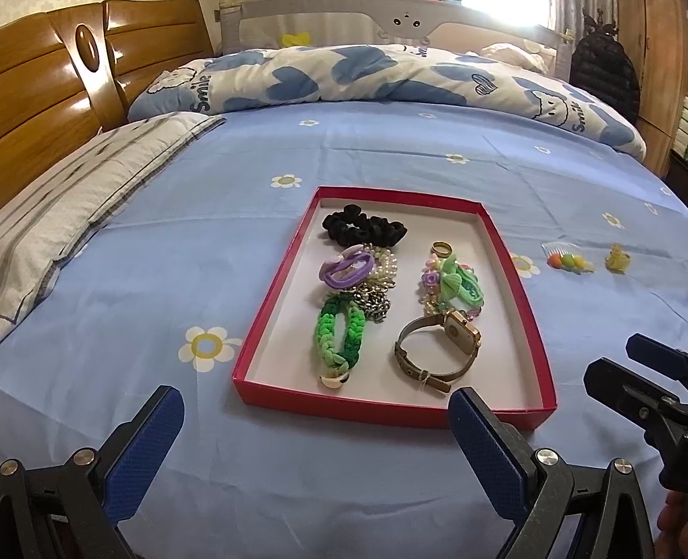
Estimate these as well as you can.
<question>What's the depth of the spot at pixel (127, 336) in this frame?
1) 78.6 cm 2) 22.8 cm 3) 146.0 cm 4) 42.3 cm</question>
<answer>2)</answer>
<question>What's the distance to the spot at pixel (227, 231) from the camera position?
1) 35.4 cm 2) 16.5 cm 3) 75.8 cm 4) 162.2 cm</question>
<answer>1)</answer>
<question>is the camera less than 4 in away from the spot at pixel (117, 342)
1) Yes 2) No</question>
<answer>2)</answer>
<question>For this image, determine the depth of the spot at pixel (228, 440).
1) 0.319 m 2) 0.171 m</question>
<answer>2)</answer>
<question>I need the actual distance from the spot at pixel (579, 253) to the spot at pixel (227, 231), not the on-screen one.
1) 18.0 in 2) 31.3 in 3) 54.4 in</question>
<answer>1)</answer>
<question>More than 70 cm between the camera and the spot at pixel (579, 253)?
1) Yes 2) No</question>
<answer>2)</answer>
